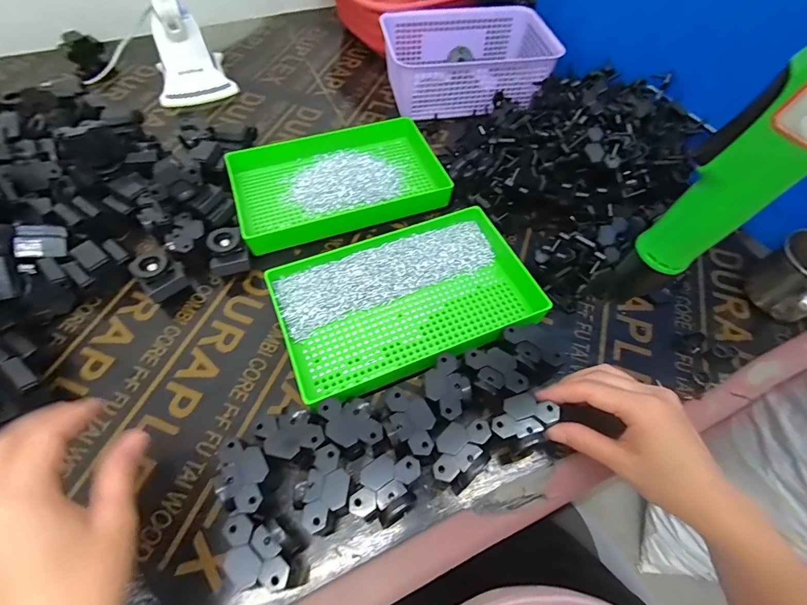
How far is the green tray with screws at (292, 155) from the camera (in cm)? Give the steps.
Edges: (236, 208), (441, 163)
True size ≈ 26.6 cm
Apparent size = sqrt((441 - 236)^2 + (208 - 163)^2) = 210 px
Focal length ≈ 400 px
Depth = focal length * true size / apparent size = 400 * 26.6 / 210 = 50.7 cm
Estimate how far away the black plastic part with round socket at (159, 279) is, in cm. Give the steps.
Edges: (140, 254), (170, 297)
True size ≈ 5.4 cm
Apparent size = sqrt((170 - 140)^2 + (297 - 254)^2) = 52 px
Depth = focal length * true size / apparent size = 400 * 5.4 / 52 = 41.5 cm
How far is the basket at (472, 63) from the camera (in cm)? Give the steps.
Edges: (386, 65), (566, 51)
True size ≈ 27.4 cm
Apparent size = sqrt((566 - 386)^2 + (65 - 51)^2) = 181 px
Depth = focal length * true size / apparent size = 400 * 27.4 / 181 = 60.6 cm
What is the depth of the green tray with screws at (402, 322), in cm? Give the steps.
Edges: (286, 347), (529, 271)
True size ≈ 25.8 cm
Apparent size = sqrt((529 - 286)^2 + (347 - 271)^2) = 255 px
Depth = focal length * true size / apparent size = 400 * 25.8 / 255 = 40.5 cm
